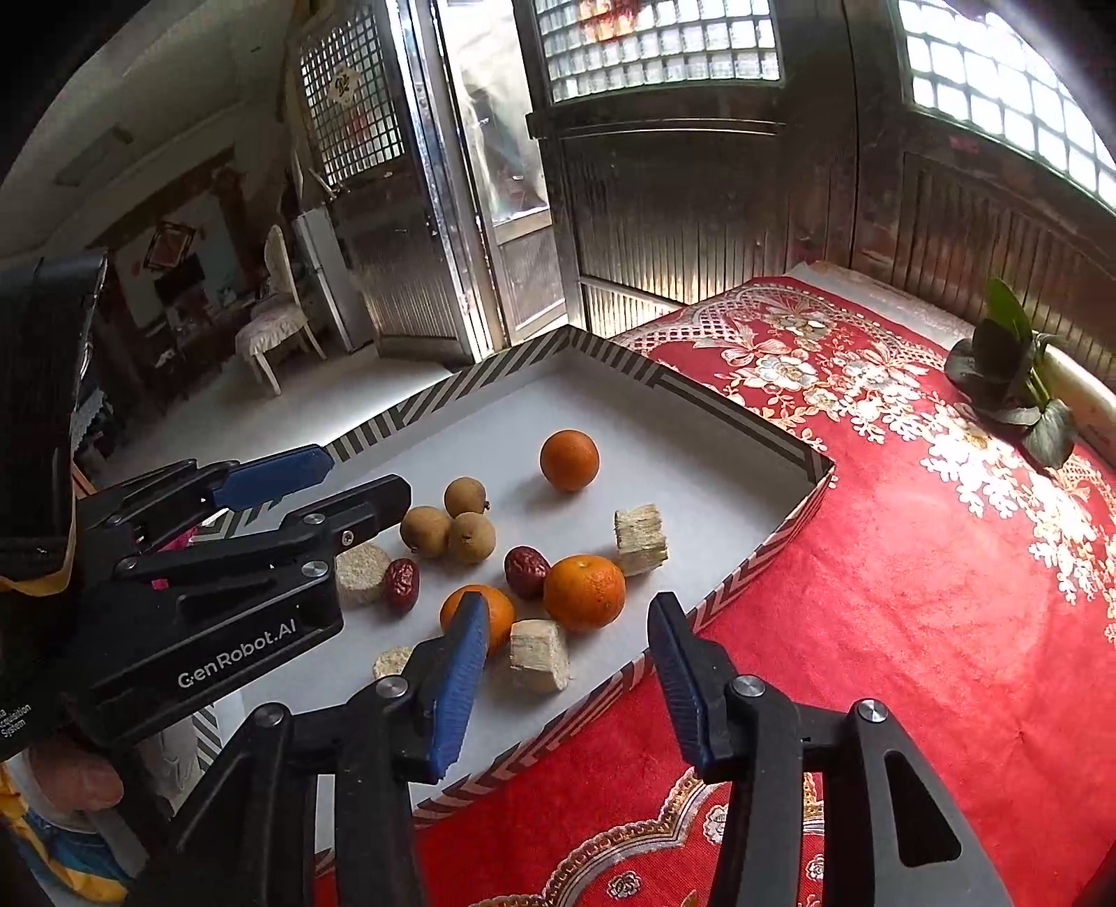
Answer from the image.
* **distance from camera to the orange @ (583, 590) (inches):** 6.6
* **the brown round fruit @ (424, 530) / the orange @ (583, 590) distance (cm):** 9.1
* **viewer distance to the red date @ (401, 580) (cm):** 19.8
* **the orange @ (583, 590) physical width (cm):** 3.3
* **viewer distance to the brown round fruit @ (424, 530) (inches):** 8.3
